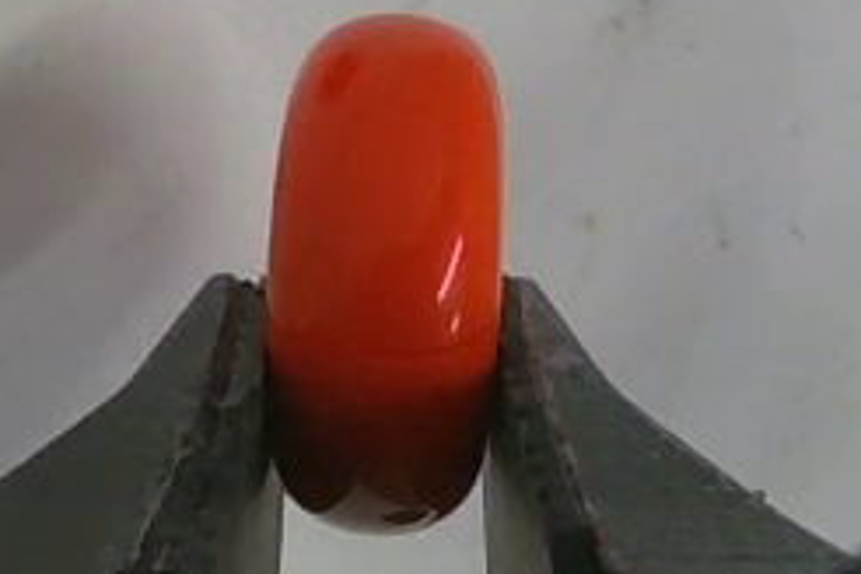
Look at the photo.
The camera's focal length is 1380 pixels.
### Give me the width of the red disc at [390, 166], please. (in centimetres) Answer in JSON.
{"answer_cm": 2.0}

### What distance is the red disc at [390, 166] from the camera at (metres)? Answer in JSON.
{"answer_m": 0.116}

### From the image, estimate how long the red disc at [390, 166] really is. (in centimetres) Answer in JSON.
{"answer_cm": 4.6}

